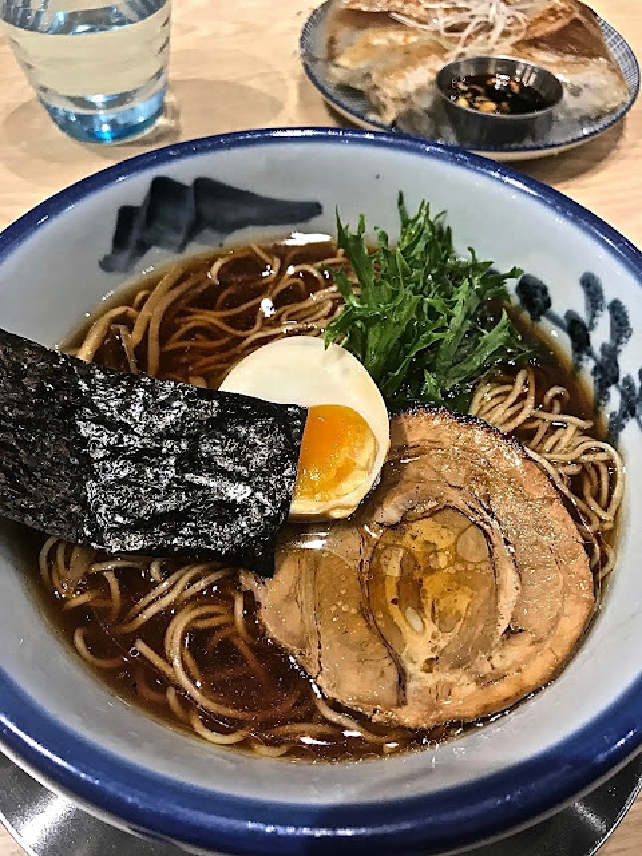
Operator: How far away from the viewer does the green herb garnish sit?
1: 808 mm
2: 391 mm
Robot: 2
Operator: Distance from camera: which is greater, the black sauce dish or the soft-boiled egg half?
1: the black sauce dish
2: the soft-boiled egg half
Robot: 1
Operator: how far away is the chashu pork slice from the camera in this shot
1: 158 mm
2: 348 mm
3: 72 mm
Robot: 2
